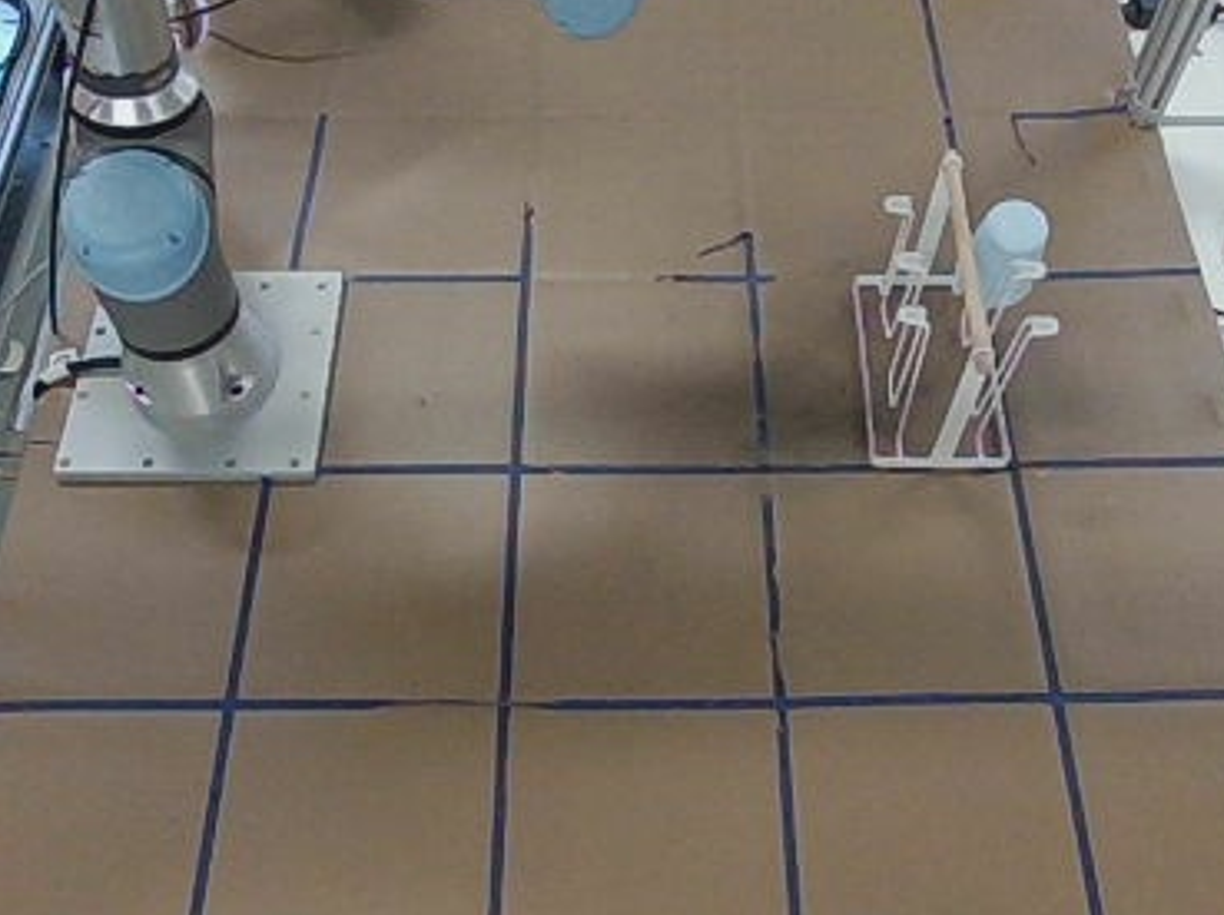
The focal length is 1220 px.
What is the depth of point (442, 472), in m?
1.18
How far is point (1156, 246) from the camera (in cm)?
131.0
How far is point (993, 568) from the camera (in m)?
1.12
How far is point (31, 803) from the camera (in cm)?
102.4
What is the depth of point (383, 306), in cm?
128.6
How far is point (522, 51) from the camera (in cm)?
148.2
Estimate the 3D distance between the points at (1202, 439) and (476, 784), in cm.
76.5
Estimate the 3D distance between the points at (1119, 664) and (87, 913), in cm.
88.8
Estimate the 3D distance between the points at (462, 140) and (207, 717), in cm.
71.7
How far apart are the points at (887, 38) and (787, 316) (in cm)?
45.0
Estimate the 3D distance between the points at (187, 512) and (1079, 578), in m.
0.83
